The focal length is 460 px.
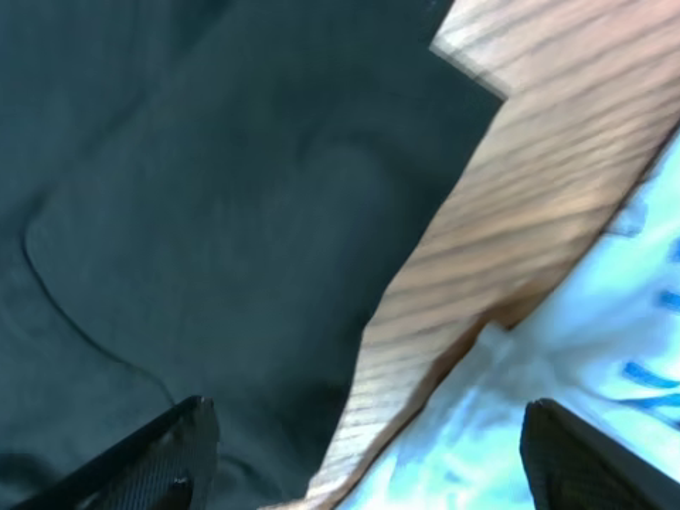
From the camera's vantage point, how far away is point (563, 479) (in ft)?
0.24

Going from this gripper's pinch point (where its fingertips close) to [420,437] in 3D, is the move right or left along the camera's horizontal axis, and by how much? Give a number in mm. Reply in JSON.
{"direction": "right", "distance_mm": 26}

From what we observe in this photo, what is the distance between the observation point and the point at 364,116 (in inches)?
6.80

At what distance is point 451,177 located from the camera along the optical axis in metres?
0.17

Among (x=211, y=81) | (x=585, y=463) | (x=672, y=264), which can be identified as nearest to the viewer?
(x=585, y=463)

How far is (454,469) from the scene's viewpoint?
17.3cm

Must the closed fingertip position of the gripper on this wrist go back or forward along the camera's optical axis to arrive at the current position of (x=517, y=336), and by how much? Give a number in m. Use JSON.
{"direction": "forward", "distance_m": 0.077}

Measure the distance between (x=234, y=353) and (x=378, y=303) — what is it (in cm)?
6.6

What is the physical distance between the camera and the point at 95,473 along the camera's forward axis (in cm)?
6.4

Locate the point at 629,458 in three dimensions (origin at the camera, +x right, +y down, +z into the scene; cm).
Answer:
(4.2, 3.0, 6.4)

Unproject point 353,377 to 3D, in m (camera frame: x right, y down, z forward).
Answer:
(0.006, 0.051, 0.194)

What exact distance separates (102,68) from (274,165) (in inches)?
3.12

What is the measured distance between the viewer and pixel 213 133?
185mm

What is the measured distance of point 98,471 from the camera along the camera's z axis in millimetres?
65

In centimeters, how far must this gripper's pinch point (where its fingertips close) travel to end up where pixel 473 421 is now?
9.0

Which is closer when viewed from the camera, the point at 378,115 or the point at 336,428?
the point at 378,115

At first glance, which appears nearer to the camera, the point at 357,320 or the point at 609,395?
the point at 609,395

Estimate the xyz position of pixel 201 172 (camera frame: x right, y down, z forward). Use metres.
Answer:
(-0.055, -0.033, 0.189)

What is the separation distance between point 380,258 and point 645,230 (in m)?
0.10

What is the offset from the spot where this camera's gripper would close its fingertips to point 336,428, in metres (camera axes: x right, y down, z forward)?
(-0.007, 0.041, 0.105)

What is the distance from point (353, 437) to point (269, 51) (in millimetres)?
161

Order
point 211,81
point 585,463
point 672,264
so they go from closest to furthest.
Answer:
point 585,463
point 672,264
point 211,81

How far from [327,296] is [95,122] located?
0.12 meters

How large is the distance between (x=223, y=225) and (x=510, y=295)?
0.388 ft

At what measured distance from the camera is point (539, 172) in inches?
6.50

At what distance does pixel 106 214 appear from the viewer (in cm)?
20.0
